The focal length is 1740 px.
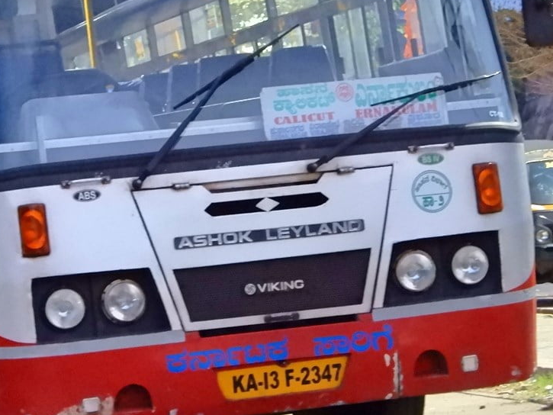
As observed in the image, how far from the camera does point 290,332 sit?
297 inches

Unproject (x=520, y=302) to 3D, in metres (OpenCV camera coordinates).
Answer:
(1.11, 0.43, 7.96)

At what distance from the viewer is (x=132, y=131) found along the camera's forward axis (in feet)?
24.5

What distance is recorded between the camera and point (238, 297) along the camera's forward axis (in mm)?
7497

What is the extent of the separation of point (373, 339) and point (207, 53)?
144 cm

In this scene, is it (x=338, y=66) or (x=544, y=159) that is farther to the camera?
(x=544, y=159)

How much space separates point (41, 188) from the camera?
730 cm

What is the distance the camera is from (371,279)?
7660 mm

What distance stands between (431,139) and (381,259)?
587 mm

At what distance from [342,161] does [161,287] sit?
3.18 ft

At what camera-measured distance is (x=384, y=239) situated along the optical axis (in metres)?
7.66

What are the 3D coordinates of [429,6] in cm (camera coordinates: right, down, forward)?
(70, -92, 797)

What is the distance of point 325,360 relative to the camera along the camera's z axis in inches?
299

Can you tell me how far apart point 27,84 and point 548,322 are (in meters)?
12.1

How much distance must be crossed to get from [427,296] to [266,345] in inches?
30.6

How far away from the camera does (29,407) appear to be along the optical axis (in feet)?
24.1

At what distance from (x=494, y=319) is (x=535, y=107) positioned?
43.6 metres

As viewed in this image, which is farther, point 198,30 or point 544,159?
point 544,159

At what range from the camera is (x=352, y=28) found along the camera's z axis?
25.6 feet

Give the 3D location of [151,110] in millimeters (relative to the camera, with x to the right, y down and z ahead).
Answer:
(-541, -421, 7520)
